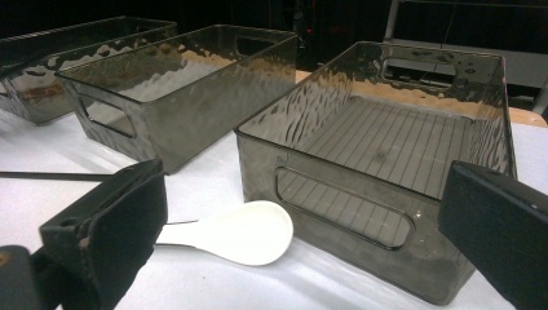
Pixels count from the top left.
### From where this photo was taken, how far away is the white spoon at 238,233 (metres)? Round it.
Approximately 0.19 metres

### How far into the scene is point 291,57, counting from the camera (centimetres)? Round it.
Approximately 39 centimetres

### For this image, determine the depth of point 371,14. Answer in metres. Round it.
Approximately 1.72 metres

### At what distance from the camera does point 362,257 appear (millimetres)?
Approximately 177 millimetres

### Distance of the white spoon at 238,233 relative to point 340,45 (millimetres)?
Approximately 1978 millimetres

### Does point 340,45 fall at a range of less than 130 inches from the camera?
Yes

